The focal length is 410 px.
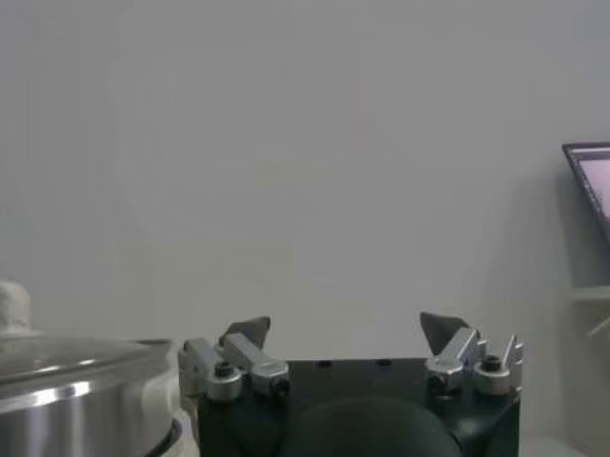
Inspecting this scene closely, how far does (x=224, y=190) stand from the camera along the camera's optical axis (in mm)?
614

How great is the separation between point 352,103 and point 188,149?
0.259 m

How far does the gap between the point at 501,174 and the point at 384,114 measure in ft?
0.686

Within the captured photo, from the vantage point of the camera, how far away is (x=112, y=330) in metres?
0.582

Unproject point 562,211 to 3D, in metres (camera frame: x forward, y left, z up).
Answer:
(0.625, -0.413, 0.027)

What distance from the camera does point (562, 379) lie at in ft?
1.903

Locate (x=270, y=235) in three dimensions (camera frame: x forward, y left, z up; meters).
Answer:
(0.605, 0.050, -0.010)

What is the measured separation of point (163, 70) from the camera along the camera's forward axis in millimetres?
638

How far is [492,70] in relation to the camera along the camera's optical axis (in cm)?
65.8

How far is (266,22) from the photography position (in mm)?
653

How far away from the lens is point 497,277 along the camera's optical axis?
603 mm

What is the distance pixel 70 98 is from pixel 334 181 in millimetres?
411

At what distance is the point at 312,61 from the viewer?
2.121ft

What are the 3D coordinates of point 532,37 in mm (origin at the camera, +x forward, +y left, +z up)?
(671, -388, 325)

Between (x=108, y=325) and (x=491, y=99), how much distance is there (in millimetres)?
676

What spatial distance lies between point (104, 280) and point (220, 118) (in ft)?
0.938

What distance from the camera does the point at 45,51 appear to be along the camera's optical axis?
25.22 inches

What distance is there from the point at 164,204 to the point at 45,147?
0.634ft
